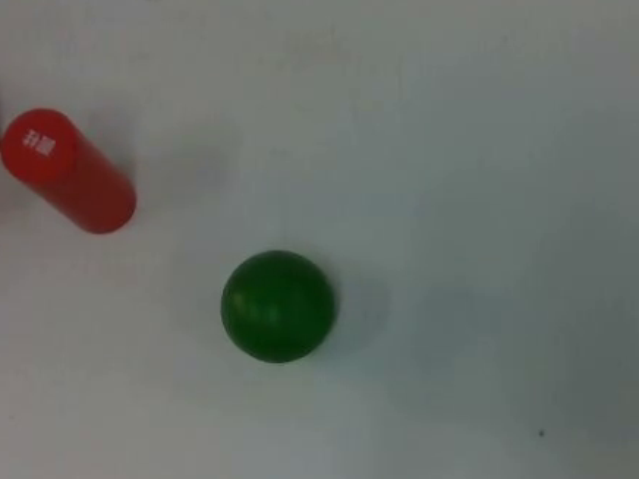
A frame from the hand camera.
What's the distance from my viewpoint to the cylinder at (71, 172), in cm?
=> Approx. 33.3 cm.
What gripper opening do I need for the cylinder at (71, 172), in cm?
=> Approx. 2.8 cm.
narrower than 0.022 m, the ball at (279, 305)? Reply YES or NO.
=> NO.
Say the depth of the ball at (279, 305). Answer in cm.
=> Approx. 33.9 cm.
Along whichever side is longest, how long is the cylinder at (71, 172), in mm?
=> Approx. 62 mm.
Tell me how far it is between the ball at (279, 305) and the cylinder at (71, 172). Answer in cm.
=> Approx. 9.0 cm.
